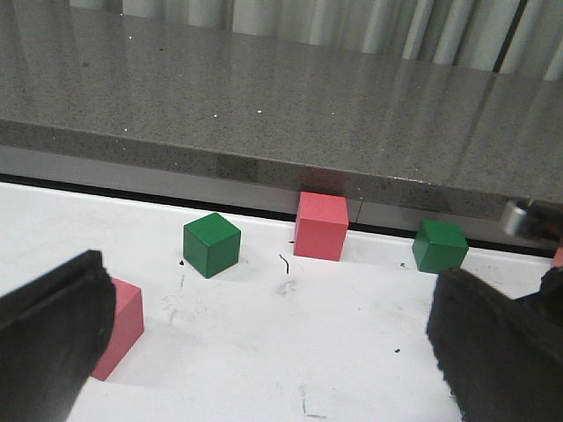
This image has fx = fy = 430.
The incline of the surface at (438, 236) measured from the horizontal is 2 degrees.
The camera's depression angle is 35 degrees.
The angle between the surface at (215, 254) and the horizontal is 89 degrees.
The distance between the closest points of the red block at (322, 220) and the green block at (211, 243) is 7.0 cm.
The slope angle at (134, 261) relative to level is 0 degrees.
